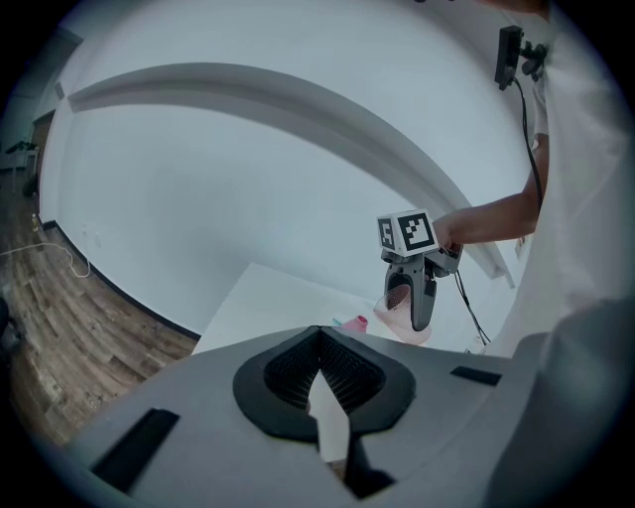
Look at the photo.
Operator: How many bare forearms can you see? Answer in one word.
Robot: One
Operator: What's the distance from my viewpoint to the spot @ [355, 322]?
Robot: 0.270 meters
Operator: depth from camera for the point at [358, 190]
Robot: 0.643 meters
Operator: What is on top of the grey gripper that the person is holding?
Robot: A white cube with black-and-white square markers is on top of the gripper.
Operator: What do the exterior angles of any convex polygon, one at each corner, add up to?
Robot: 360 degrees
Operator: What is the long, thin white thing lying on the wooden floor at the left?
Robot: It is a white cable.
